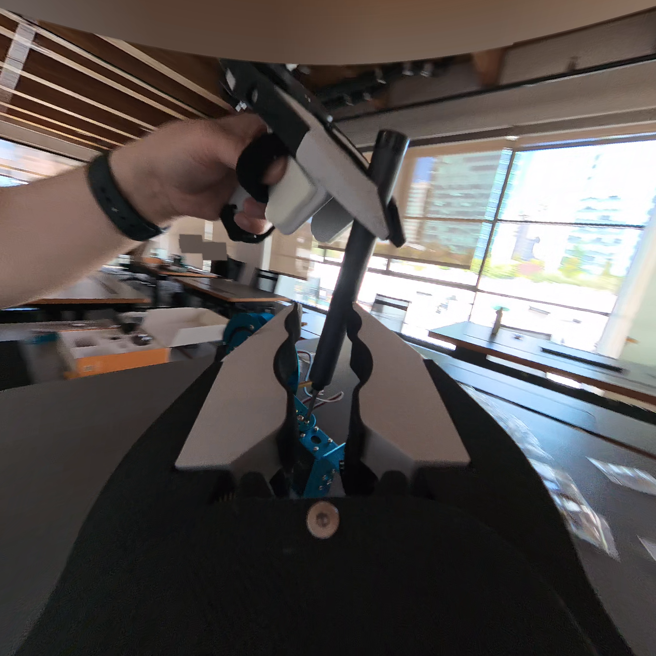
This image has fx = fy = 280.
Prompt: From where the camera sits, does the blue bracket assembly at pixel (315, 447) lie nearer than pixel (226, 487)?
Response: no

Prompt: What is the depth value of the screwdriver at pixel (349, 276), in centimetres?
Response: 16.5cm

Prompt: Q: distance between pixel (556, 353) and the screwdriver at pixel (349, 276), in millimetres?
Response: 1605mm

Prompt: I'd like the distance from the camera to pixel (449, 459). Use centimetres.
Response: 6.4cm

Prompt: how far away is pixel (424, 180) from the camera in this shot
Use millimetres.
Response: 3550mm

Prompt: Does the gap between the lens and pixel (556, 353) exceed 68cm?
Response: yes

